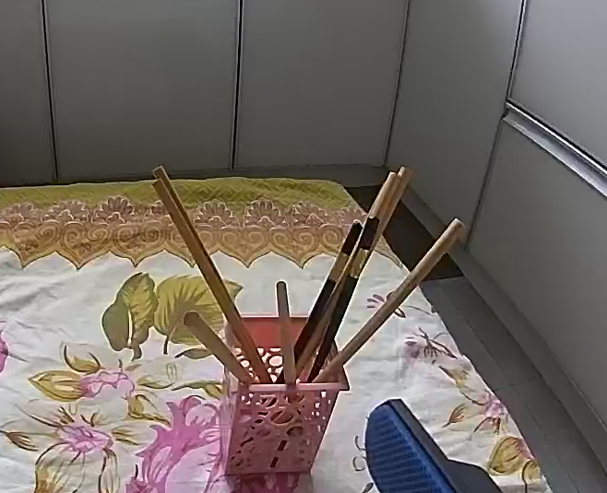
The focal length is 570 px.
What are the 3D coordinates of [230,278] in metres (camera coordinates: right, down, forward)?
(-0.077, 0.034, 0.599)

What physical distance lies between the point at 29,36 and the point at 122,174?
1.241ft

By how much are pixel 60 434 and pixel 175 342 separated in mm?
144

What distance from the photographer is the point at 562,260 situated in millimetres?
903

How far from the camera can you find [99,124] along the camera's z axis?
1.13 m

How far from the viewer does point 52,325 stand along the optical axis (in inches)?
19.31

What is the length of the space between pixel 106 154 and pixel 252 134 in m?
0.33

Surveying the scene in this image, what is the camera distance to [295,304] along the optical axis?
1.909ft

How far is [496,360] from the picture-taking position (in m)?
1.03

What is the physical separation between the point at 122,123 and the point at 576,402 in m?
1.05

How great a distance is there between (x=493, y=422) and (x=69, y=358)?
1.273 feet

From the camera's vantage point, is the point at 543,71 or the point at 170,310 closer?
the point at 170,310

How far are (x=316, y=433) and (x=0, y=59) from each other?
98.1 cm

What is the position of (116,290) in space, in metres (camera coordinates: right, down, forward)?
(-0.186, 0.045, 0.549)

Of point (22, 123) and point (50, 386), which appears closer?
point (50, 386)

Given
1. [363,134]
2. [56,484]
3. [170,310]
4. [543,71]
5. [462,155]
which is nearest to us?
[56,484]

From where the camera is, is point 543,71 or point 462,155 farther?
point 462,155

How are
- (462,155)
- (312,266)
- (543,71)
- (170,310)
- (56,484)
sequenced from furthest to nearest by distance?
1. (462,155)
2. (543,71)
3. (312,266)
4. (170,310)
5. (56,484)

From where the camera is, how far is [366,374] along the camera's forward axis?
20.36 inches

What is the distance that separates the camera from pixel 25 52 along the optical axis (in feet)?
3.25

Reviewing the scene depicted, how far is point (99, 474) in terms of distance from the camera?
0.38m

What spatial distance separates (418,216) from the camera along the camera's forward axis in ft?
4.51

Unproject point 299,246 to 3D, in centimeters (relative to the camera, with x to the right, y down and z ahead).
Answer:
(-0.5, 0.0, 67.0)
